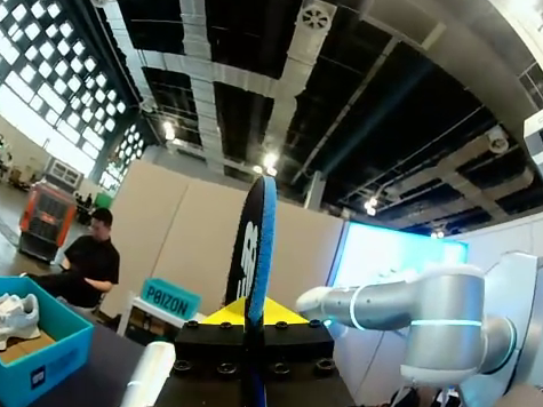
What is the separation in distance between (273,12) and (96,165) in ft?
20.638

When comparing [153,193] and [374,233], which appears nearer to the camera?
[374,233]

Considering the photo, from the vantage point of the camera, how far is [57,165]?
2381mm

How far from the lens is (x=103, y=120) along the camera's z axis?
568.4cm

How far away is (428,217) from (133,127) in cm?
1016.8

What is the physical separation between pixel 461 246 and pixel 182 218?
2.397 metres

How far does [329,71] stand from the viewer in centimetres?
420.8

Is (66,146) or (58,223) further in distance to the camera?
(66,146)

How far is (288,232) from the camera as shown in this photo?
211.7 centimetres

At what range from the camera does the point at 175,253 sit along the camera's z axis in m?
2.047

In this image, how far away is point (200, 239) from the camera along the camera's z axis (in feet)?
6.920

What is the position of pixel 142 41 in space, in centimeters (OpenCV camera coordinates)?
(-300.0, -390.5, 420.6)

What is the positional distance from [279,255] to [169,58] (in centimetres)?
522.3

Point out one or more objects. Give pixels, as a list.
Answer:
- insole (254, 246)

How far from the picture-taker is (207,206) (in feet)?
7.324

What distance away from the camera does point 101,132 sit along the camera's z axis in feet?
18.773

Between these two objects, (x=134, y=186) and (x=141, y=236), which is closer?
(x=141, y=236)

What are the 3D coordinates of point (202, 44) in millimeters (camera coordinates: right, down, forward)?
(-1361, -3321, 4078)
